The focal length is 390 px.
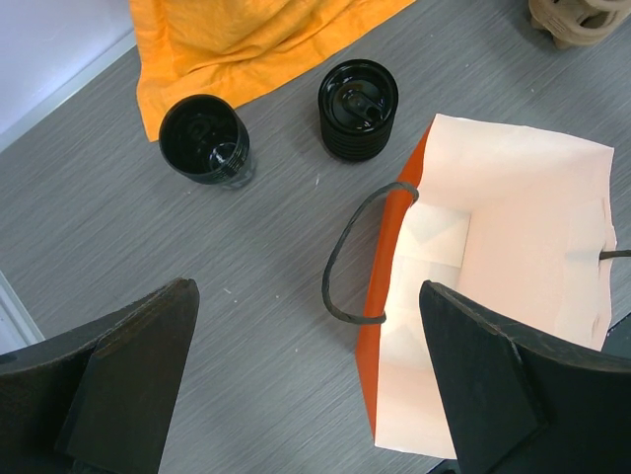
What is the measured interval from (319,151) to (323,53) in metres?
0.138

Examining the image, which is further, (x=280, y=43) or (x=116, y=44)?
(x=116, y=44)

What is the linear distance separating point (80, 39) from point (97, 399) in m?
0.626

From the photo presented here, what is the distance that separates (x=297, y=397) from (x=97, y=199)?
38.7cm

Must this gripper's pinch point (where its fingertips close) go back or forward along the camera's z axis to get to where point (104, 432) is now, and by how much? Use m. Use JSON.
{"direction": "back", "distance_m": 0.066}

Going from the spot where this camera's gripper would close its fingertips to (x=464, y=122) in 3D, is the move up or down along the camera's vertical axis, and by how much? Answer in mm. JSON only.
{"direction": "up", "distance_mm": 91}

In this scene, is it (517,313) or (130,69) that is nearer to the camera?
(517,313)

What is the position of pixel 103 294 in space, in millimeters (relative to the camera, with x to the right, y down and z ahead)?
(-293, 76, 527)

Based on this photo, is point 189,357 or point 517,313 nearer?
point 517,313

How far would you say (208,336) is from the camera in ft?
1.676

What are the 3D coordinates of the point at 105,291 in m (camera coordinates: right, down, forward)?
(-0.289, 0.072, 0.527)

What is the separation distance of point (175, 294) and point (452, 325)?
3.43 inches

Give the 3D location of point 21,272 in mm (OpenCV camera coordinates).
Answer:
(-416, 47, 540)

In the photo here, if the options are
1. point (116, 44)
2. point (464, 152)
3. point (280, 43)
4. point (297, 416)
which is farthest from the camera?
point (116, 44)

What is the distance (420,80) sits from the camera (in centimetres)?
52.2

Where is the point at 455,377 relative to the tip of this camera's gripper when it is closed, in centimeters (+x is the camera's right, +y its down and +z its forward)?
(4.4, 2.2, -3.6)

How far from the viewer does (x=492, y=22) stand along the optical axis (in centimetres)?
52.2

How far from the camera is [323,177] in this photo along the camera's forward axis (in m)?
0.519

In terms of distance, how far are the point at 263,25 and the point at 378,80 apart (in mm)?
159

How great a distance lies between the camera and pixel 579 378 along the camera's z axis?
6.1 cm

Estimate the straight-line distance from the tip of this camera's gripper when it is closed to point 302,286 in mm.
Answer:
361

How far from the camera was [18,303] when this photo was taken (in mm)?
536

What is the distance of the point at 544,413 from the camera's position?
0.070 metres

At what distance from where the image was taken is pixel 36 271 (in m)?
0.538

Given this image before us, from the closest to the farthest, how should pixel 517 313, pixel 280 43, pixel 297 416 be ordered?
pixel 517 313, pixel 297 416, pixel 280 43

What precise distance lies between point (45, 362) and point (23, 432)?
12 mm

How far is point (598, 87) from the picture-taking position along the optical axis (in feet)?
1.649
